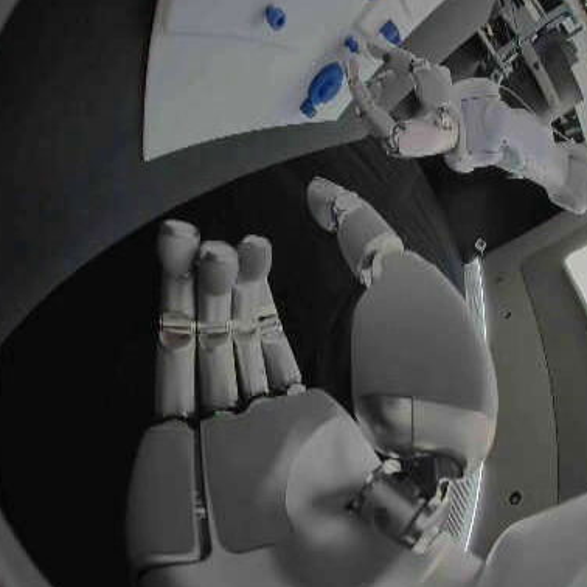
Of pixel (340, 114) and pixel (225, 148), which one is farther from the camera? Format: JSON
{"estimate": "pixel (340, 114)"}
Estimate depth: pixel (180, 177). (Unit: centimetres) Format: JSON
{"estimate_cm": 23.8}
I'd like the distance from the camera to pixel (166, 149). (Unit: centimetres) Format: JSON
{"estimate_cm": 17.3}
